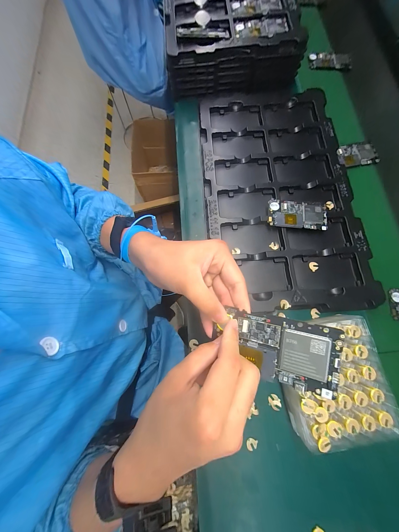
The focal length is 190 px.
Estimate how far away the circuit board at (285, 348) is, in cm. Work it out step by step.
Edge pixels: (227, 314), (344, 338)
Physical size ≈ 12.6 cm
Size in the image = √((344 − 227)² + (338 − 314)²) = 119 px
Distance = focal length × physical size / size in the image = 190 × 12.6 / 119 = 20.1 cm
